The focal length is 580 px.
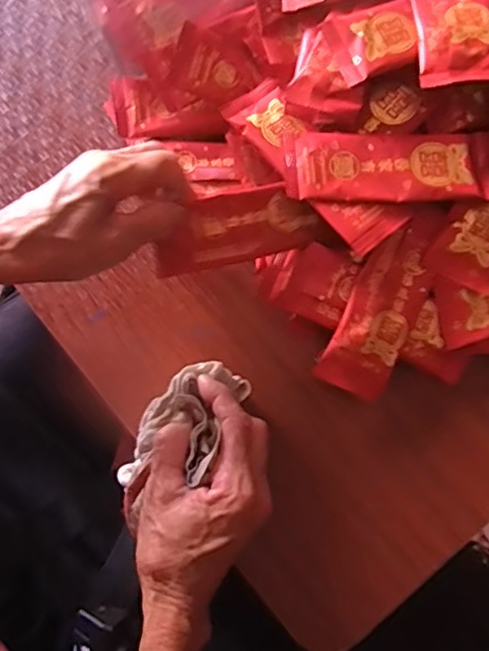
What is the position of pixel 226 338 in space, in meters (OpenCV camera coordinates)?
(-0.014, 0.009, 0.431)

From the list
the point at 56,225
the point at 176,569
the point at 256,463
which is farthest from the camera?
the point at 256,463

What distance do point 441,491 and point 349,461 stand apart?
6.3 cm

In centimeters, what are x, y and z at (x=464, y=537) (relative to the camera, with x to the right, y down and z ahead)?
(14.3, 14.0, 41.8)

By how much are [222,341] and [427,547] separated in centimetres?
19.5

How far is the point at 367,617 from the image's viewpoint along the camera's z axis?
0.409m

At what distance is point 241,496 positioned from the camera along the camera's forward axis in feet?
1.122

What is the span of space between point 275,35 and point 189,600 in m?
0.379

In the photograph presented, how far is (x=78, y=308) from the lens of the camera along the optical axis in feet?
1.386

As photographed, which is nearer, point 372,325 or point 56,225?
point 56,225

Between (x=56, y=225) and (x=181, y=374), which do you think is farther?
(x=181, y=374)

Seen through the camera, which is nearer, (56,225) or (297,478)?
(56,225)

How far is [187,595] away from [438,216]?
0.936 ft

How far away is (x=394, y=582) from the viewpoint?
16.37 inches

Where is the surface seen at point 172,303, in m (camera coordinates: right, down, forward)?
(-0.055, -0.017, 0.428)

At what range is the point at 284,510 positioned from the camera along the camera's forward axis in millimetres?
427

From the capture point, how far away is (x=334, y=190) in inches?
14.79

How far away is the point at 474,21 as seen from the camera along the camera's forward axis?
0.372 metres

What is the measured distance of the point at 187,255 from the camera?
368 millimetres

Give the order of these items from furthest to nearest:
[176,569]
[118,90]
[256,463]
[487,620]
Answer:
[487,620]
[118,90]
[256,463]
[176,569]

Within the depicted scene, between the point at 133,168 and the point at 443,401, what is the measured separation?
27.6 cm

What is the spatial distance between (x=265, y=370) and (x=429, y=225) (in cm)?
14.9

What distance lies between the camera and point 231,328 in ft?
1.418
